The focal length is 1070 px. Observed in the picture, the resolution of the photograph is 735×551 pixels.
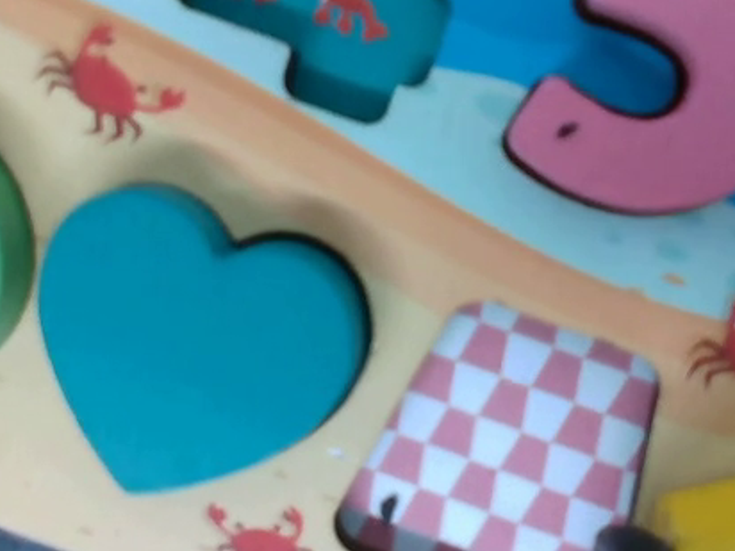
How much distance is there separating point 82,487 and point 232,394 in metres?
0.024

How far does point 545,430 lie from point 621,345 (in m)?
0.013

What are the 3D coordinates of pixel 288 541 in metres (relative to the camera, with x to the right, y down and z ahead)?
(-0.009, 0.031, 0.125)

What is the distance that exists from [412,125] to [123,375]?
0.042 metres

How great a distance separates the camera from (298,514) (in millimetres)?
124

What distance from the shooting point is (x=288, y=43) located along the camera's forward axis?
4.62 inches

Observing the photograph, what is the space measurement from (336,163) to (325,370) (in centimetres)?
2.2

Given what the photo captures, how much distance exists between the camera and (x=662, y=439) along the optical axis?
11.8cm

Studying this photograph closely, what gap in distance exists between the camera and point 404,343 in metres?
0.119

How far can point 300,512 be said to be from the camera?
124mm

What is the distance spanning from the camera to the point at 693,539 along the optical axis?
0.359ft

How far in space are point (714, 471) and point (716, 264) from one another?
0.076 feet

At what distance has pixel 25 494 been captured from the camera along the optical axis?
128 millimetres

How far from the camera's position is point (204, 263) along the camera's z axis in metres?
0.115

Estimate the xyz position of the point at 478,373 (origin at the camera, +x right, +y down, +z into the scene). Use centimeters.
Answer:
(1.2, 1.1, 12.0)

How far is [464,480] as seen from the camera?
122 mm

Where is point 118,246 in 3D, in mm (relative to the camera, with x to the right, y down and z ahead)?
(-27, -3, 116)

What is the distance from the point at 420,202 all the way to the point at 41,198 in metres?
0.042
